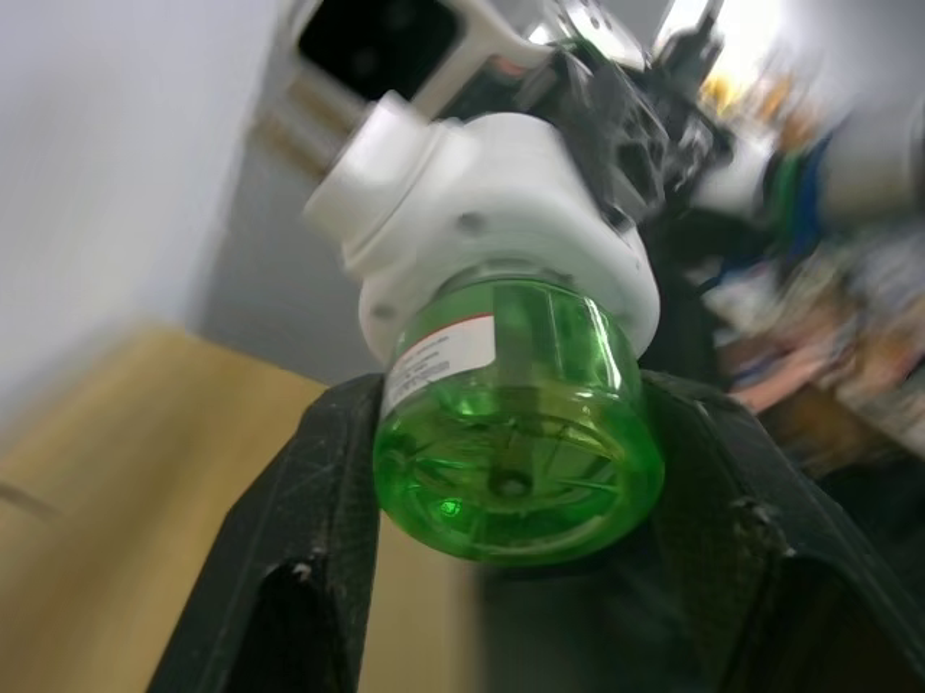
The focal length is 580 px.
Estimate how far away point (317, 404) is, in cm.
8.6
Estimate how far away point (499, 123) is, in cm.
11.6
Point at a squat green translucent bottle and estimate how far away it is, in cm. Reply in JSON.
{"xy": [518, 458], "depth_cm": 7.7}
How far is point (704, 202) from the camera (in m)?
0.301
